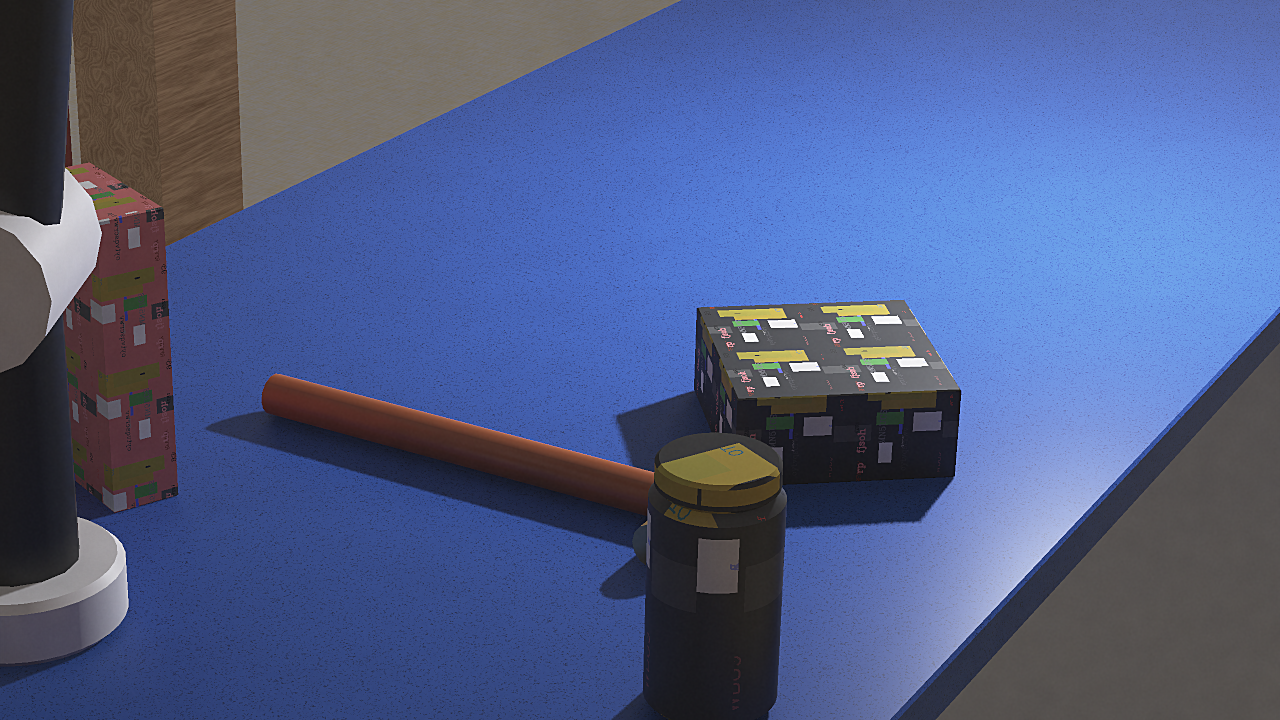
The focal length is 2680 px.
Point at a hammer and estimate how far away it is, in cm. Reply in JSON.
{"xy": [464, 445], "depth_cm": 154.2}
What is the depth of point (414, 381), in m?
1.67
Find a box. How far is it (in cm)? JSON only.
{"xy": [830, 388], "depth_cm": 153.6}
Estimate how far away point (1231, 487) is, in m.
2.77
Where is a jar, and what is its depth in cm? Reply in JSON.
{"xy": [714, 578], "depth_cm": 125.8}
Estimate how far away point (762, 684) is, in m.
1.29
